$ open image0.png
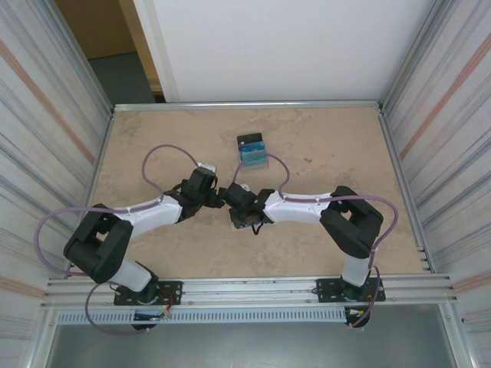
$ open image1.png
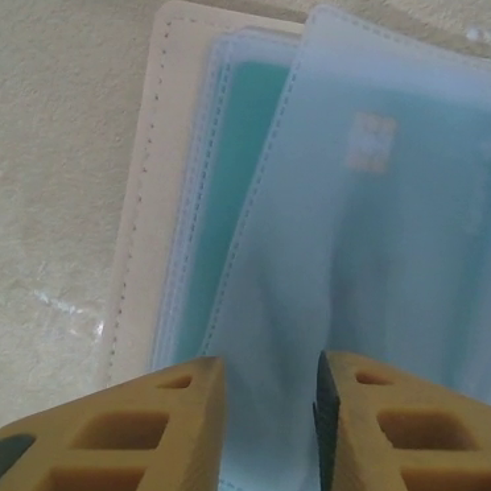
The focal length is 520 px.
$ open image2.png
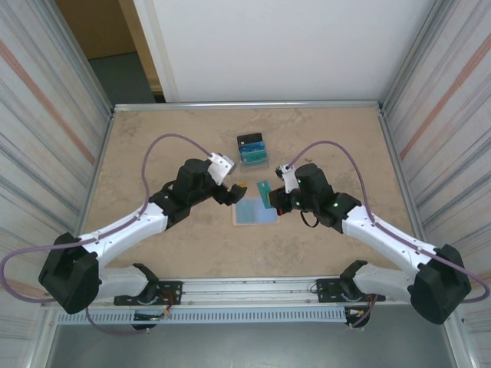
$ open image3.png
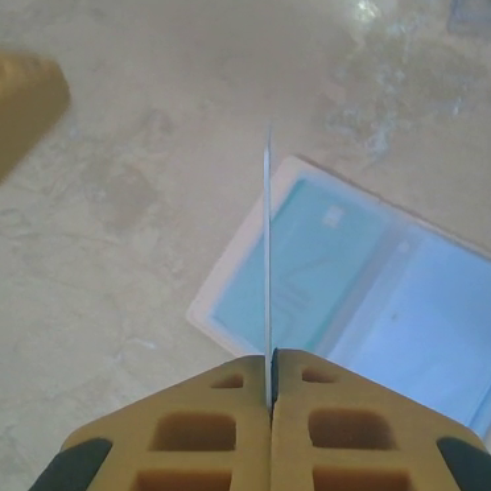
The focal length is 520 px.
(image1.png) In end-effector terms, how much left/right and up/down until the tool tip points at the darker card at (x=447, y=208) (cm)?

3.4 to the right; 2.3 up

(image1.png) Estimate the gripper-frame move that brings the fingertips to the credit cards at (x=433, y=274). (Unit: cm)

3.2 to the right; 1.1 up; 1.7 forward

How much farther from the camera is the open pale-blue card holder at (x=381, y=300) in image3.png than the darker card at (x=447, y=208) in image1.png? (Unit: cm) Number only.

14.0

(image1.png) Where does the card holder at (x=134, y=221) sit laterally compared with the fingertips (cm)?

3.1 to the left

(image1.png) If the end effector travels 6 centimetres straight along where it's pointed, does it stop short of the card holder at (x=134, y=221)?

no

